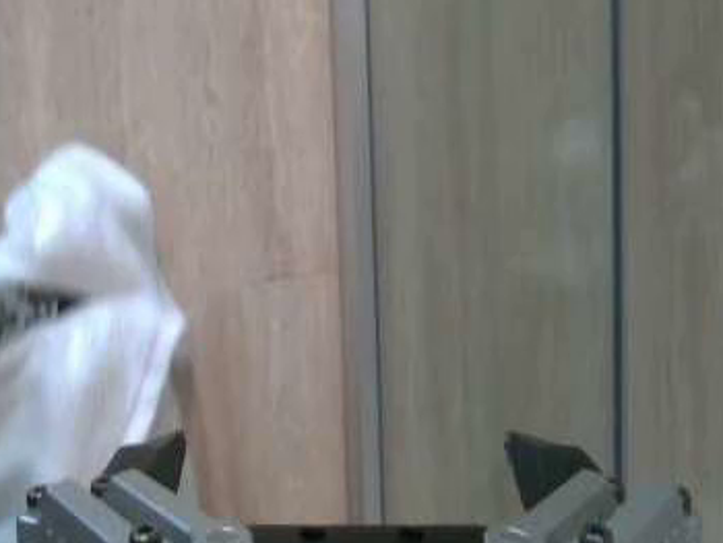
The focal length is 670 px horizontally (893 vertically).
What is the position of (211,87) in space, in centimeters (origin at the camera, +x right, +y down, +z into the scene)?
(-16.1, -14.9, 70.6)

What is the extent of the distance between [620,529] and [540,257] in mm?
369

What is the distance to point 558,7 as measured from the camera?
0.47 m

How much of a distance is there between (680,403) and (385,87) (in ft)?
1.32

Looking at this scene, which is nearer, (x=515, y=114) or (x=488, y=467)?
(x=515, y=114)

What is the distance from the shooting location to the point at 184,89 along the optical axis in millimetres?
695

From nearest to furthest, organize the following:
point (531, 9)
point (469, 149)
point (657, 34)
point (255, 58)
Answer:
point (657, 34)
point (531, 9)
point (469, 149)
point (255, 58)

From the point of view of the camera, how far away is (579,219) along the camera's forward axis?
0.47 metres

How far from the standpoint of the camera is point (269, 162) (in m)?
0.74

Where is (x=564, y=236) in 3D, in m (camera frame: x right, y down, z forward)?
(0.143, -0.020, 0.487)

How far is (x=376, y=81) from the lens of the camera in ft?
2.42

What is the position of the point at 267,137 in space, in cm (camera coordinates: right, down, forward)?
(-10.4, -11.3, 73.5)

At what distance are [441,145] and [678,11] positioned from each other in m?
0.24

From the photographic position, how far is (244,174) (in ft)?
2.39

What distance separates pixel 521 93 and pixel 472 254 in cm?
11.9

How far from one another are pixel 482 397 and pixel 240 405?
0.29 metres

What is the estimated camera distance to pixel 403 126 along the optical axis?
0.68 meters

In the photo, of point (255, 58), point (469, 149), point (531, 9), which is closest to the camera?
point (531, 9)

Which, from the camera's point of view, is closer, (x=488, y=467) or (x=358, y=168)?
(x=488, y=467)

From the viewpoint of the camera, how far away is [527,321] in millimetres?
528

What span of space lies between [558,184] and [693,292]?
4.19 inches

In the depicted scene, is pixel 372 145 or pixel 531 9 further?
pixel 372 145

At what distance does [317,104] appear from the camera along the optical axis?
29.75 inches
